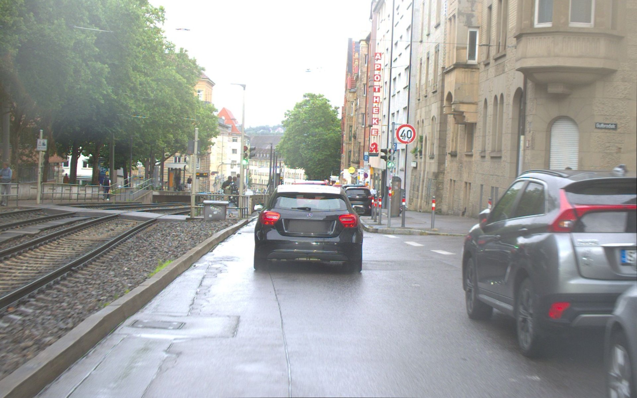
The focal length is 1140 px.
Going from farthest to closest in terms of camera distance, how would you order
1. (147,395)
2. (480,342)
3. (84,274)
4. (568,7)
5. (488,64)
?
1. (488,64)
2. (568,7)
3. (84,274)
4. (480,342)
5. (147,395)

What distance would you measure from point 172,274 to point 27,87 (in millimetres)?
48874

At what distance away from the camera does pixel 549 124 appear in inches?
1269

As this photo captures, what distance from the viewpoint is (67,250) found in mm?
23249

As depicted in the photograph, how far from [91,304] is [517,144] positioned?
83.2ft

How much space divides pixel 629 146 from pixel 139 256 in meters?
15.6

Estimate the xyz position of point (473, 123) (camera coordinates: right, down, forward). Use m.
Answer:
(6.38, -2.86, 45.96)

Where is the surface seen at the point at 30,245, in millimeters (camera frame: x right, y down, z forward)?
(-6022, 1069, 23938)

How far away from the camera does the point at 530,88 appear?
34.5 metres

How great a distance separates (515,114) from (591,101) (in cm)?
576

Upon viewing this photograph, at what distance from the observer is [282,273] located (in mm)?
17761

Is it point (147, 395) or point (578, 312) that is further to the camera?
point (578, 312)

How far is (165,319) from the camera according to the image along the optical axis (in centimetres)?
1196

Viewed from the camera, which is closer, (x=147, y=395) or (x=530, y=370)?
(x=147, y=395)

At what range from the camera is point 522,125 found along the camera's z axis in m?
35.9

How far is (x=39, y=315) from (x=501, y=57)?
3049 centimetres

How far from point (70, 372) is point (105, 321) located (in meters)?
1.66

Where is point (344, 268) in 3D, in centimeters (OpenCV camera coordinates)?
(43, 114, 1776)

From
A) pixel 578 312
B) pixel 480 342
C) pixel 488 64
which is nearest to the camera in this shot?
pixel 578 312

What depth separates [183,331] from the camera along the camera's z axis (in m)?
11.2

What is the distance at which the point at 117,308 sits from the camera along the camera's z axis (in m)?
11.7

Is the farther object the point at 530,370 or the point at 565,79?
the point at 565,79

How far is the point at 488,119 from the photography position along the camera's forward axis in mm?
43085
